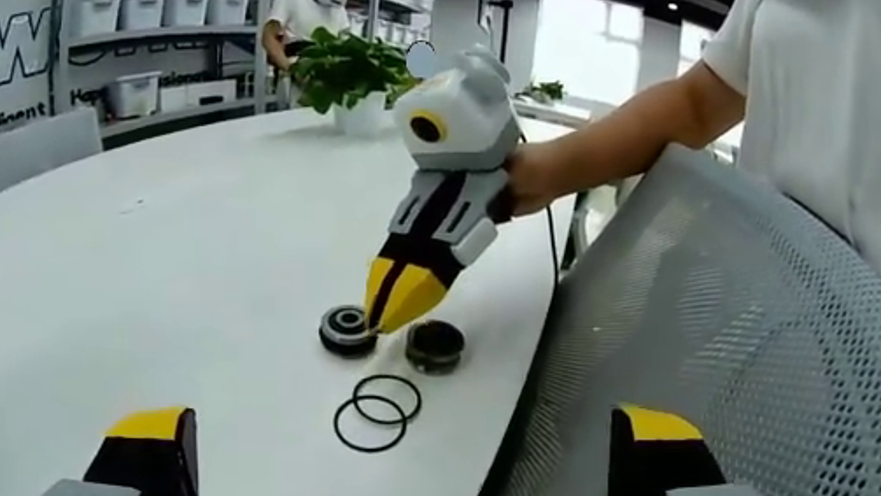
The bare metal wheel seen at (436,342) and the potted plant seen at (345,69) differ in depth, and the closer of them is the bare metal wheel.
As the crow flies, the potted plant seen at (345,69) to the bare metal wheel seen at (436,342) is 0.840m.
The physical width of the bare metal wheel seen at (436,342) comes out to 0.040m.
